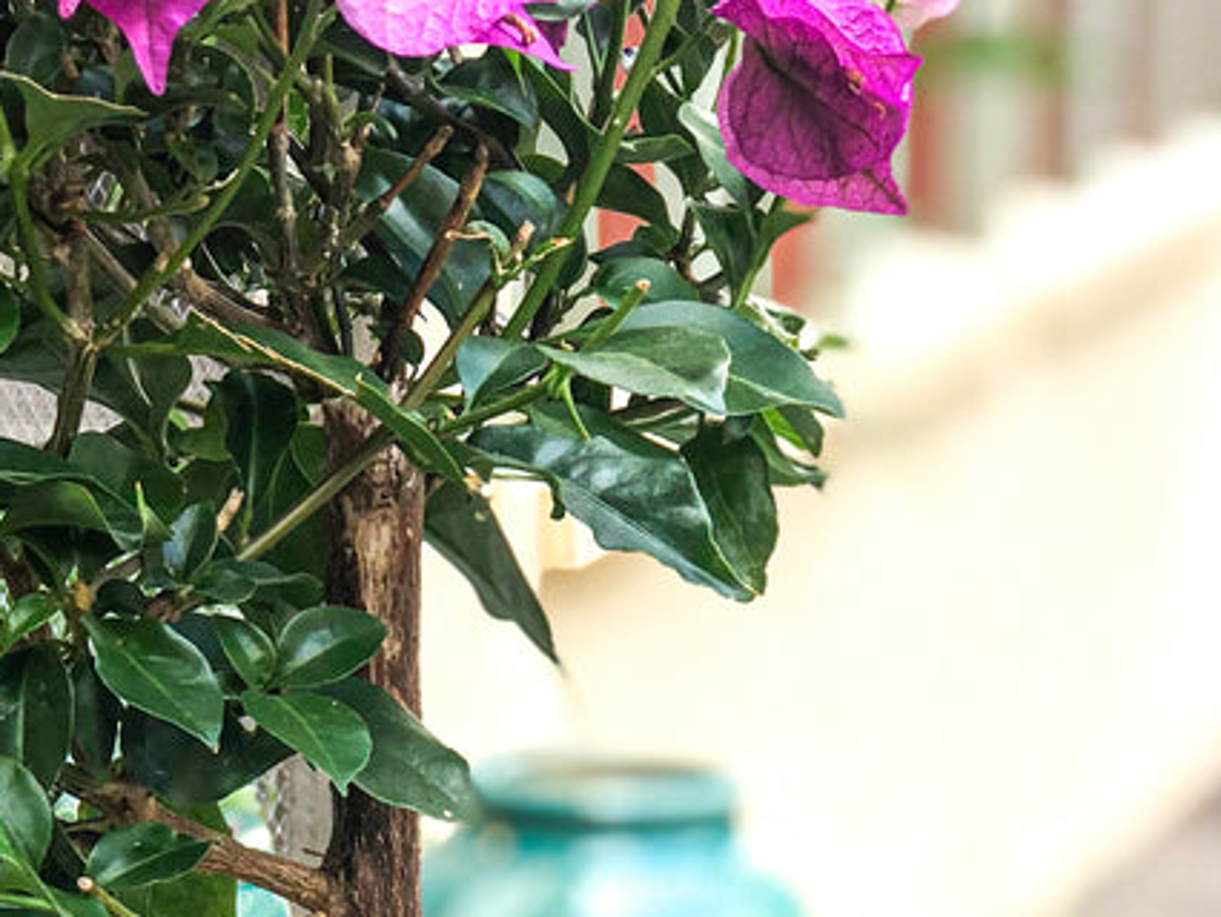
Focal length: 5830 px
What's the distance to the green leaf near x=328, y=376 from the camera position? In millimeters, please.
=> The camera is 981 millimeters from the green leaf near x=328, y=376.
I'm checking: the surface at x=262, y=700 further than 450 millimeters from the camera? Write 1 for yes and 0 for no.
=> 1
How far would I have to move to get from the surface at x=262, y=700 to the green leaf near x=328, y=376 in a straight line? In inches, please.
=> Around 2.4 inches, point to point.
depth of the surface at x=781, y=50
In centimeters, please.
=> Its depth is about 98.8 centimeters.
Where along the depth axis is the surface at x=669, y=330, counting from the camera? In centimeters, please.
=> That's 99.6 centimeters.
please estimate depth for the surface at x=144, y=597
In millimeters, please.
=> Roughly 1018 millimeters.
